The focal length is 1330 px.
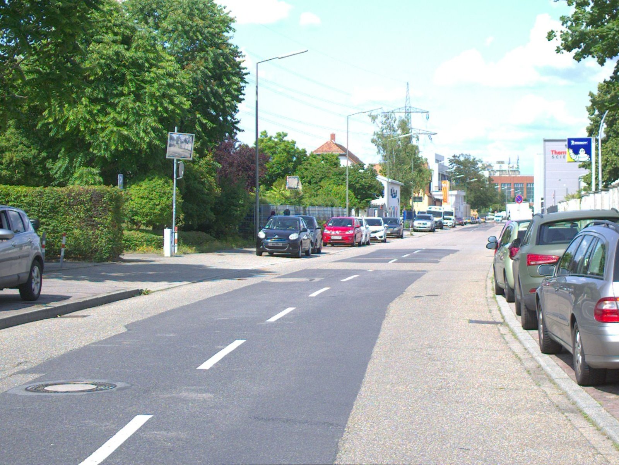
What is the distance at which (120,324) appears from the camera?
63.1ft

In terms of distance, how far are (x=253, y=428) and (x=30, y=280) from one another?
12007 millimetres

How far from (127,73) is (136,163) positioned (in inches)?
128

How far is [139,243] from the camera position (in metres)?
47.6

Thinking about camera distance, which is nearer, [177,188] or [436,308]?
[436,308]

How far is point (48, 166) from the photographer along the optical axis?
49.3 meters

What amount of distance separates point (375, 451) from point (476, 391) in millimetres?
3470

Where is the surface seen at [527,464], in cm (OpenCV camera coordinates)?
(139, 147, 844)

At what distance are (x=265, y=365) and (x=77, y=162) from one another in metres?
35.8

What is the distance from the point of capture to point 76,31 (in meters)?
28.4

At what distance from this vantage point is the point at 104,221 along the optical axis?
129ft

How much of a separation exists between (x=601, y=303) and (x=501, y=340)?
595 centimetres

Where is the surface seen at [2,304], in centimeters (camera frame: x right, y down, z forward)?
(-486, 113, 2105)

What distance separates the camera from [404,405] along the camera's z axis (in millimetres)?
11026

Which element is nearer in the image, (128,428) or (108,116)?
(128,428)

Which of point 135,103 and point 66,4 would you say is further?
point 135,103

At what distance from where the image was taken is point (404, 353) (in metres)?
15.3

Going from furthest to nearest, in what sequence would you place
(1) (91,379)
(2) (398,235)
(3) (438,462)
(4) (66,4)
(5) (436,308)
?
(2) (398,235), (4) (66,4), (5) (436,308), (1) (91,379), (3) (438,462)

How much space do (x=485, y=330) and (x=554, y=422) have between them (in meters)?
8.17

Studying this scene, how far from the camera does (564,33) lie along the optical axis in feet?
91.8

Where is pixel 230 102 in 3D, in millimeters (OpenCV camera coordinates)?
(-3291, -5404, 55440)

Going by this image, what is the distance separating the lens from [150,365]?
1351cm

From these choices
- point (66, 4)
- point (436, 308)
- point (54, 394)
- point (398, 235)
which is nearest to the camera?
point (54, 394)
